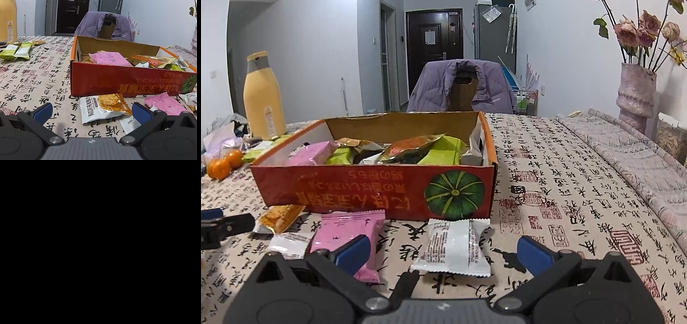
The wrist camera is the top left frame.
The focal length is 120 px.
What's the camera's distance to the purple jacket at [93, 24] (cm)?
It's 114.9 cm away.

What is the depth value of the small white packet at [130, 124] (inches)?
The depth is 7.0 in.

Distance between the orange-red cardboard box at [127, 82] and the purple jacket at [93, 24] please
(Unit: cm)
Straight line: 108.1 cm.

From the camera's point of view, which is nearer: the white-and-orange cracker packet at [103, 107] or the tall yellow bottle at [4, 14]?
Pretty sure it's the white-and-orange cracker packet.

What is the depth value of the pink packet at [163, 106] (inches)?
8.0 in.

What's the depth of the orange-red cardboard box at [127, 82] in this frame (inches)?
The camera is 8.8 in from the orange-red cardboard box at [127, 82].

